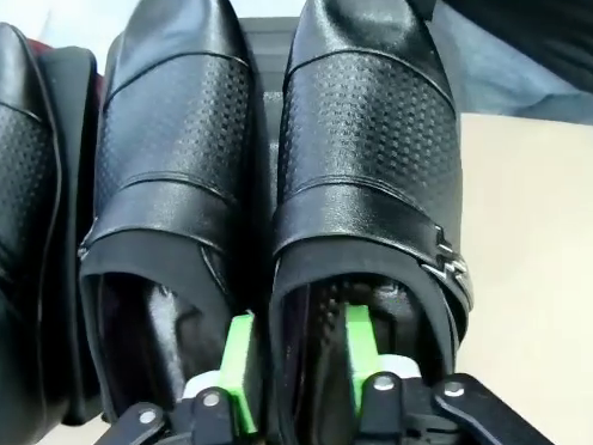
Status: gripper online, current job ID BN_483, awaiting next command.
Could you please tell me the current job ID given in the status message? BN_483
Quick one: pixel (8, 14) or pixel (184, 29), which is farther out from the camera? pixel (8, 14)
Pixel (238, 180): less than 11 inches from camera? Yes or no? yes
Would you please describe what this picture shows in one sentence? A gripper with bright green finger pads is reaching into a pair of black shoes with textured uppers and straps, with part of another black shoe at the left and a tan surface at the right.
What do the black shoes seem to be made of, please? Leather or imitation leather.
What's the depth to the shoes at (368, 113)? Give it in inches. 6.0 inches
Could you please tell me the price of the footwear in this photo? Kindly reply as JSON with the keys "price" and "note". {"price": null, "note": "Sorry, the price can't be told from the photo."}
Which is closest to the camera between pixel (158, 120) and pixel (303, 273)? pixel (303, 273)
